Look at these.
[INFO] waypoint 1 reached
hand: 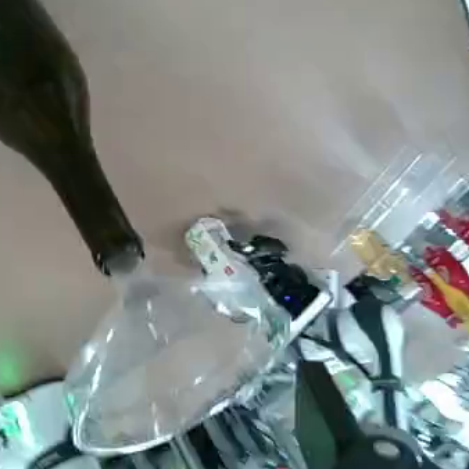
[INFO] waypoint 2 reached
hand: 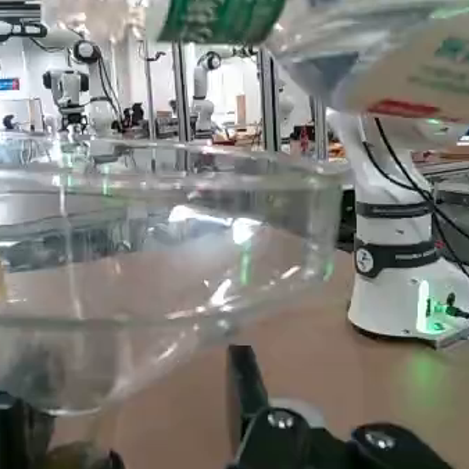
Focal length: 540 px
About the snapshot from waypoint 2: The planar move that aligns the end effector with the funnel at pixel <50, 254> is 1.2 cm to the left and 4.7 cm up.
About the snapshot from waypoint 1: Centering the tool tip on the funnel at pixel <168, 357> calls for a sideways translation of 0.5 cm to the right.
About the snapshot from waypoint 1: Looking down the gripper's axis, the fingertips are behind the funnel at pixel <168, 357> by 12.1 cm.
